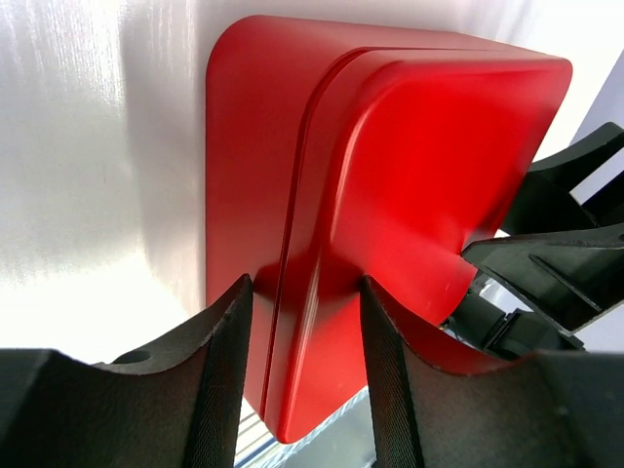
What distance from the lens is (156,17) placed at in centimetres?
10.6

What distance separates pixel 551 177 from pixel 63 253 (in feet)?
0.946

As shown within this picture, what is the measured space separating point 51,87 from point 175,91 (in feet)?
0.112

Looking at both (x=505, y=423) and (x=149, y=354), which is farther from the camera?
(x=149, y=354)

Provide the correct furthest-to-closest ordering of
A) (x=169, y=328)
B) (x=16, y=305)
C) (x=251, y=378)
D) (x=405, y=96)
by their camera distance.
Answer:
(x=169, y=328)
(x=251, y=378)
(x=16, y=305)
(x=405, y=96)

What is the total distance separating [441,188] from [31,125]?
133mm

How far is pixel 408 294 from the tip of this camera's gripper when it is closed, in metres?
0.061

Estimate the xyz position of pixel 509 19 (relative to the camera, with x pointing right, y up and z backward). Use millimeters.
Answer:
(124, 137, -239)

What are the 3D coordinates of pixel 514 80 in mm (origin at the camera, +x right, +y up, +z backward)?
(78, 61, -148)

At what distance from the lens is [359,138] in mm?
95

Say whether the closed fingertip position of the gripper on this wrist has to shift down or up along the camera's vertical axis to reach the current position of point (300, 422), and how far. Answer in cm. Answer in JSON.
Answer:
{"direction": "down", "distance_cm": 6.2}

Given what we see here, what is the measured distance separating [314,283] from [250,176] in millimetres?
40

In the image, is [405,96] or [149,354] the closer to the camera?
[149,354]

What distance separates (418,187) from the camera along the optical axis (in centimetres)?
13.4

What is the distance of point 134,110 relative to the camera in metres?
0.116

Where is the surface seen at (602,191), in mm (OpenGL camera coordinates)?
(200, 31, -261)

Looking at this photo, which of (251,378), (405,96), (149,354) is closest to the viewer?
(149,354)

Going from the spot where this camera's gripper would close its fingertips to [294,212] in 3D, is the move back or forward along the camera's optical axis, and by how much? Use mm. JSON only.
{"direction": "back", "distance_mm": 38}

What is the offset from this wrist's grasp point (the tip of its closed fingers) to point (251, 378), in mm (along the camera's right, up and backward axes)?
(-22, -40, -7)

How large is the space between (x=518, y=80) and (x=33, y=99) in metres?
0.164

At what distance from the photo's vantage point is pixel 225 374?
0.099 metres

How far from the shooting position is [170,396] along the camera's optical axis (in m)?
0.060

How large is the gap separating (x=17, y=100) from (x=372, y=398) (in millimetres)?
128

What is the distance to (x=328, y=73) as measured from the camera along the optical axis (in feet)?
0.312

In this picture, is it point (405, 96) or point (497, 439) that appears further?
point (405, 96)

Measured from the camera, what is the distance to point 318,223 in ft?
0.348

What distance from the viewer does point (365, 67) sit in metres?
0.094
